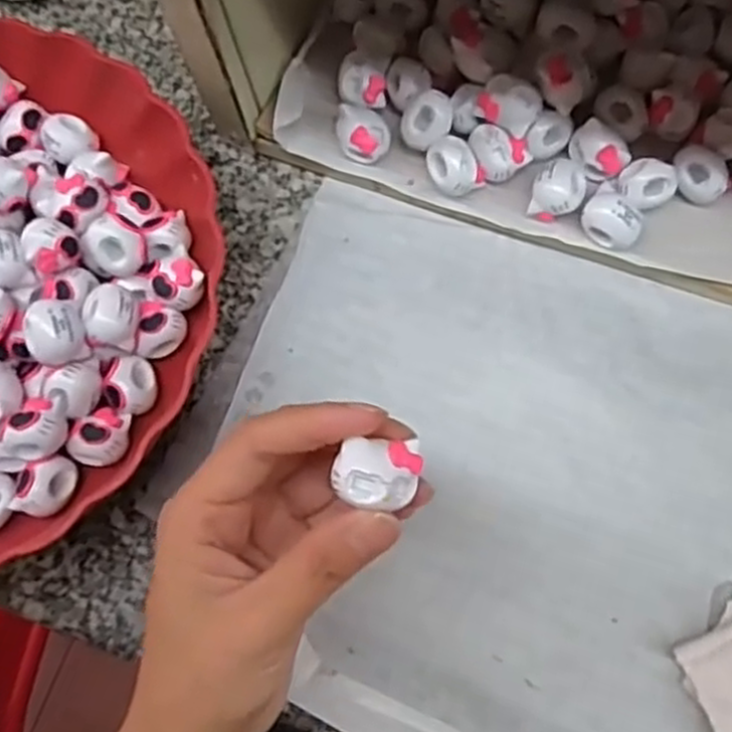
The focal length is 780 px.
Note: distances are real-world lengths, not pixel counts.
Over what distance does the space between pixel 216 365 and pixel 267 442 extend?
129 mm

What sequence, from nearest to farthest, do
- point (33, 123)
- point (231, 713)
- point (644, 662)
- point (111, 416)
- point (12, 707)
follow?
point (231, 713) → point (644, 662) → point (111, 416) → point (33, 123) → point (12, 707)

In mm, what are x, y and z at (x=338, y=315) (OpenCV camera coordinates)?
(-12, -23, 348)

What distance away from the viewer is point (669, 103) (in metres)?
0.33

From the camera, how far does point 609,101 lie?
0.34m

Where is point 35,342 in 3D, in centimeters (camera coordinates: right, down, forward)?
(-12.8, -1.0, 30.8)

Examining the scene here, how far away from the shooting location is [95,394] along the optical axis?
0.33 m

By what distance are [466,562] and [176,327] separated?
0.515ft

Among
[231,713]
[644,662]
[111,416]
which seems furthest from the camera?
[111,416]

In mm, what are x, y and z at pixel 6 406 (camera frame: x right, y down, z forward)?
(-140, 16, 312)

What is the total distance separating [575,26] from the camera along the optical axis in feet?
1.07

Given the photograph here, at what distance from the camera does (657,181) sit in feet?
1.06

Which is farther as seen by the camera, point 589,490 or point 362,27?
point 362,27

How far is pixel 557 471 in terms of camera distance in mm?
319

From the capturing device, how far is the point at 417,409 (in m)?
0.33

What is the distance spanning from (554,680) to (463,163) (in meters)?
0.21

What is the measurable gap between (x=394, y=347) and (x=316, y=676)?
138mm

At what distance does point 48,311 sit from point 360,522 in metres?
0.16

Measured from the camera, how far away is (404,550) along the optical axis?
0.32 metres

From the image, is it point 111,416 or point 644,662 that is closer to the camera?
point 644,662

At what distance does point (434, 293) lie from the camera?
0.35 metres

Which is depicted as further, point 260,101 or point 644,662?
point 260,101

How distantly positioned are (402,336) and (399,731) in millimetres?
160
